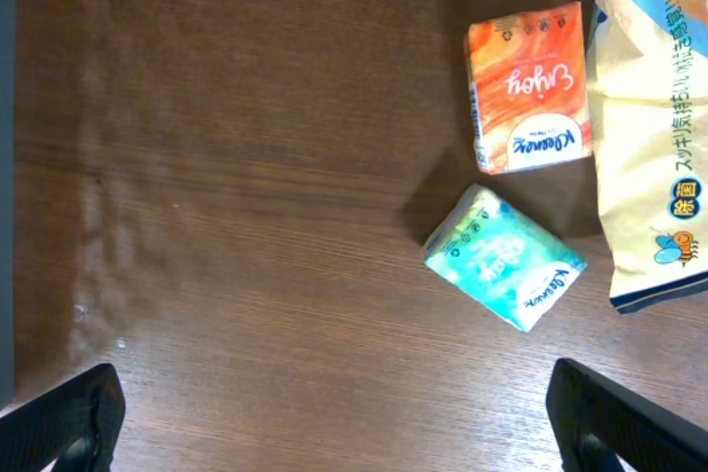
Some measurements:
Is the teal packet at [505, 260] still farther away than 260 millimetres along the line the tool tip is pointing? no
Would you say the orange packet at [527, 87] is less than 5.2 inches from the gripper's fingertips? no
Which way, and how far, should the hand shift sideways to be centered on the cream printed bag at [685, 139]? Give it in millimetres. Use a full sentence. The horizontal offset in the image from the tool tip to the cream printed bag at [685, 139] is 172 millimetres right.
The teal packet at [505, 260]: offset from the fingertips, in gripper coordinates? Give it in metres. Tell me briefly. Move 0.091 metres right, 0.045 metres down and 0.134 metres forward.
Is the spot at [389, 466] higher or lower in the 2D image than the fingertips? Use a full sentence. The spot at [389, 466] is lower in the 2D image.
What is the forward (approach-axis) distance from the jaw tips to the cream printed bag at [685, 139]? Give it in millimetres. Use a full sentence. The fingertips would draw level with the cream printed bag at [685, 139] after a forward move of 140 millimetres.
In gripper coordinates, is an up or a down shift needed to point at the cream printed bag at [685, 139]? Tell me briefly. Shift up.
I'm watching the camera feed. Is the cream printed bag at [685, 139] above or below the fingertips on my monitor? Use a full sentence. The cream printed bag at [685, 139] appears above the fingertips in the photo.
